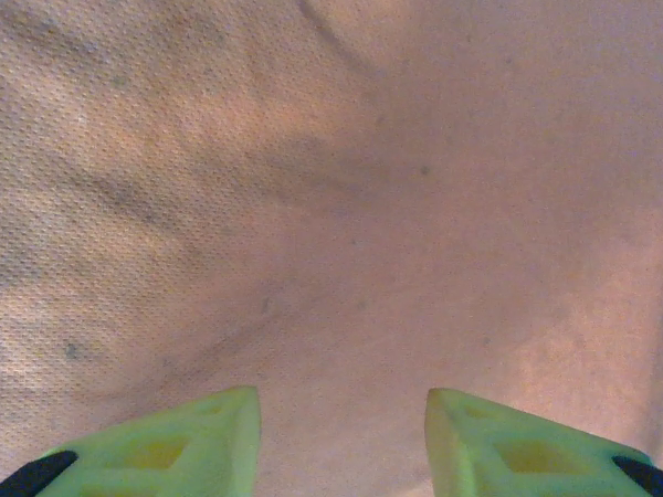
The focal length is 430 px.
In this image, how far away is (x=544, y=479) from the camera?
0.187 ft

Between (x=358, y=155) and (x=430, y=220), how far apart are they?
0.037 meters

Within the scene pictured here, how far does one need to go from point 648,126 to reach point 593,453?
0.575 feet

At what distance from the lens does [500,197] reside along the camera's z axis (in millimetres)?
160

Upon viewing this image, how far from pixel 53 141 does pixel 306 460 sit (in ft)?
0.430

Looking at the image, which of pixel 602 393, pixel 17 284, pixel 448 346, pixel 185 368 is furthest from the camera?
pixel 602 393

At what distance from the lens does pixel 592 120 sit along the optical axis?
0.168 m

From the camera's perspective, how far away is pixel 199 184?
0.382 feet

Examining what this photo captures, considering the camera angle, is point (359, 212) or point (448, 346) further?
point (448, 346)

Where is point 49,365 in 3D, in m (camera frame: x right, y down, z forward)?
(-0.075, 0.031, 0.114)

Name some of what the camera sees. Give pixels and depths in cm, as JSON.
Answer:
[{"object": "cloth", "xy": [369, 210], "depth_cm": 13.9}]

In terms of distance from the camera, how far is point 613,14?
0.516ft

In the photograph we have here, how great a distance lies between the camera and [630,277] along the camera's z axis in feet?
0.685

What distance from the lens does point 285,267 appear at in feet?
0.437

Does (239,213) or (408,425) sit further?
(408,425)

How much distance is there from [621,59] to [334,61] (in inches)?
4.81

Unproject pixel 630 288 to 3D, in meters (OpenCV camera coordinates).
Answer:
(0.150, 0.020, 0.212)

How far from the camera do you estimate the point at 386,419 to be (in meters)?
0.169
